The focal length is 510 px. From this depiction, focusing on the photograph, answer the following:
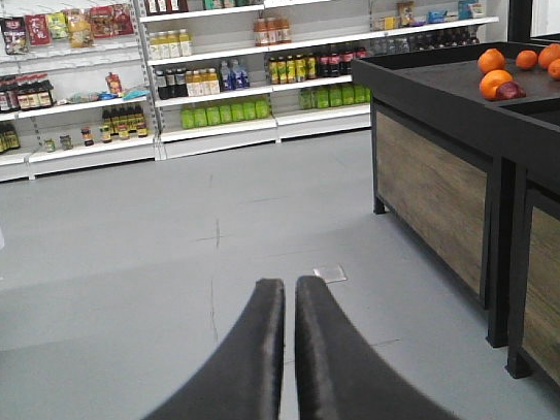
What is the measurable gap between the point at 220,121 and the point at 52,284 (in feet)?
7.097

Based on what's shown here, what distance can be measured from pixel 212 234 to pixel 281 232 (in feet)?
1.134

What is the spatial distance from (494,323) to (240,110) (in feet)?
9.741

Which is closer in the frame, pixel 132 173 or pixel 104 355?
pixel 104 355

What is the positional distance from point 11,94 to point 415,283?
328.7 centimetres

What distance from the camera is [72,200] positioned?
3276 mm

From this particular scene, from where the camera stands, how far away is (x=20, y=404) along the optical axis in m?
1.574

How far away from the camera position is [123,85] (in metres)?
4.078

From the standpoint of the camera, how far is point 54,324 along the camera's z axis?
1.959 meters

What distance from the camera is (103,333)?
6.115ft

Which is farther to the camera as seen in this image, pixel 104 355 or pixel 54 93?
pixel 54 93

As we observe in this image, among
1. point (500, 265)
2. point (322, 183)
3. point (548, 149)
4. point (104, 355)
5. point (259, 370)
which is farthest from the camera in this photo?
point (322, 183)

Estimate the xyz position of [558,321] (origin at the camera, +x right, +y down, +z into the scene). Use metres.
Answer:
(0.629, 0.251, 1.171)

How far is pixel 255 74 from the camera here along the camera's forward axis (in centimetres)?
415.6

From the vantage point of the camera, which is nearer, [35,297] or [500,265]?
[500,265]

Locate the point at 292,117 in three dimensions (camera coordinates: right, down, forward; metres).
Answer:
(0.098, -0.749, 4.092)

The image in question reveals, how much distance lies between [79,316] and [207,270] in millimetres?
523

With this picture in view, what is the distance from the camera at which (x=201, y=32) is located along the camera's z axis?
4.006 metres

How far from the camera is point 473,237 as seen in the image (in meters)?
1.544

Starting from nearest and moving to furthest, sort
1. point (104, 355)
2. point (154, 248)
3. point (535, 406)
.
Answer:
point (535, 406) → point (104, 355) → point (154, 248)

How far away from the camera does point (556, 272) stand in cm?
114.7

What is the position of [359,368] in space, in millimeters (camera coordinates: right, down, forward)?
(12, 25, 80)

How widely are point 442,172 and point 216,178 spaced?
6.394 ft
